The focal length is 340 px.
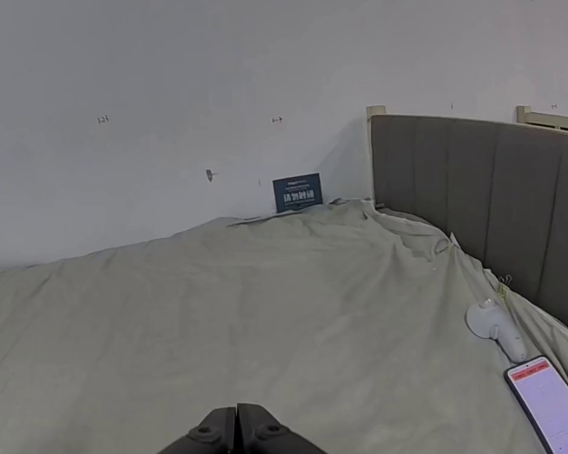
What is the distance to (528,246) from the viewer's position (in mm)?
496

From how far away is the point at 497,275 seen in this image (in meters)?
0.580

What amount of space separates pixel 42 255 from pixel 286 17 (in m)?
1.328

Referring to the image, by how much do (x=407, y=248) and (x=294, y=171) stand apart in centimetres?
61.9

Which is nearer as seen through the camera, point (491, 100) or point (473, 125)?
point (473, 125)

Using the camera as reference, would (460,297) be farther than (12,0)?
No

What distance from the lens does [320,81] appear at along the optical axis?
1.182 meters

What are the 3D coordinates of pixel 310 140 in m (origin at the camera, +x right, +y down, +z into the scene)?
(0.100, -0.319, 1.241)

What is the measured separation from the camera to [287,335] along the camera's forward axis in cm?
54.9

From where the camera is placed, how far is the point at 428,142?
31.52 inches

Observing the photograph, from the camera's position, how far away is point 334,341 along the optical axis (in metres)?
0.520

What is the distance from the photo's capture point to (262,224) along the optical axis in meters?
1.125

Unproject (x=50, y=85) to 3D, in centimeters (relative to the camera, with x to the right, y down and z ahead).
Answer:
(-83.2, -54.8, 99.7)

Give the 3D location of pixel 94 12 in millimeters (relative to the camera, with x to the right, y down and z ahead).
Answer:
(-644, -797, 952)

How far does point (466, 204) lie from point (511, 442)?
1.626 feet

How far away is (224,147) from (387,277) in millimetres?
777

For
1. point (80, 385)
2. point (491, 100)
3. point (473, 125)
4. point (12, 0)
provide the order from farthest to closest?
point (491, 100) → point (12, 0) → point (473, 125) → point (80, 385)

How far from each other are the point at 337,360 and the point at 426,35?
1.301 meters

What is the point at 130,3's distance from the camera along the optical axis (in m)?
0.972

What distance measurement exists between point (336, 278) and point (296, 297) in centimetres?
10.1

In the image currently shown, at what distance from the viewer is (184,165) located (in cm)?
118.5

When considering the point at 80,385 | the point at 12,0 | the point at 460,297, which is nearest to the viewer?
the point at 80,385
